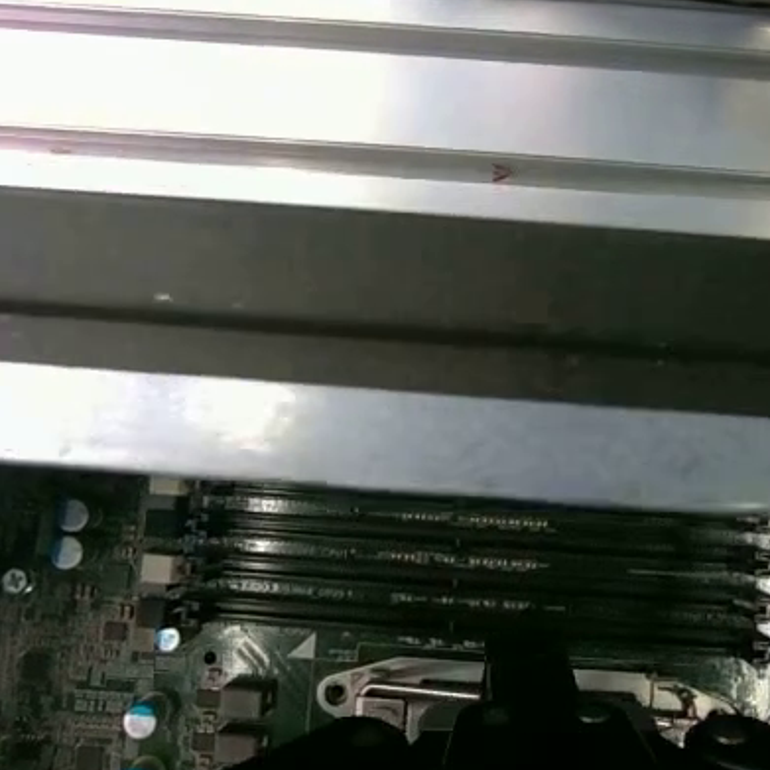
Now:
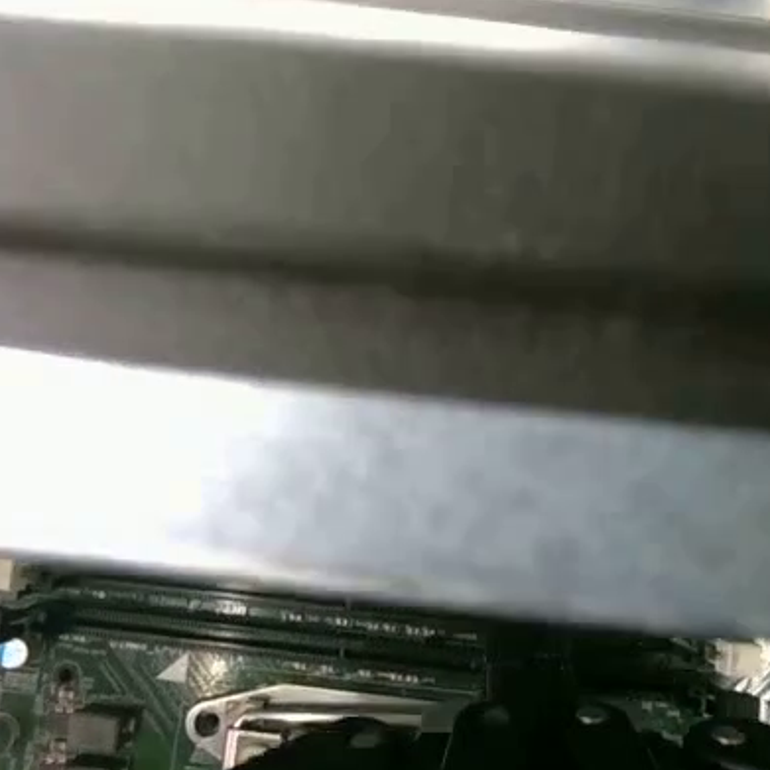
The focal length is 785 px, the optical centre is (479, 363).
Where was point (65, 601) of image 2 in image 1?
[204, 594]
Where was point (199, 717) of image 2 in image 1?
[328, 689]
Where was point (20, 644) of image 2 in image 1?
[173, 631]
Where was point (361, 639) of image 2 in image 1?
[465, 614]
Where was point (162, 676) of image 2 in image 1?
[293, 654]
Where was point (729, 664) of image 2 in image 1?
out of view
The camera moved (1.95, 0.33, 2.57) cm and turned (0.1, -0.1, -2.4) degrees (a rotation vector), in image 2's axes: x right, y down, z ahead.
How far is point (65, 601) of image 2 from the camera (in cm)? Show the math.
Match in image 1: (204, 594)
Lens distortion: small
Corrected for the turn = (204, 594) rotated by (-0.1, 0.1, 2.4) degrees = (196, 584)
Parallax in x = 196 - 65 = 131 px
Pixels from centre = 196 - 479 = -283 px
Depth = (focal length × move right - pixels from centre × move ahead) / parallax = (785 × 1.95 - (-283) × 2.57) / 131 = (1530.75 - (-727.31)) / 131 = 2258.06 / 131 = 17.2 cm
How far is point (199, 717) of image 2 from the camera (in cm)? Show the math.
Match in image 1: (328, 689)
Lens distortion: small
Corrected for the turn = (328, 689) rotated by (-0.1, 0.1, 2.4) degrees = (316, 684)
Parallax in x = 316 - 199 = 117 px
Pixels from centre = 316 - 479 = -163 px
Depth = (focal length × move right - pixels from centre × move ahead) / parallax = (785 × 1.95 - (-163) × 2.57) / 117 = (1530.75 - (-418.91)) / 117 = 1949.66 / 117 = 16.7 cm
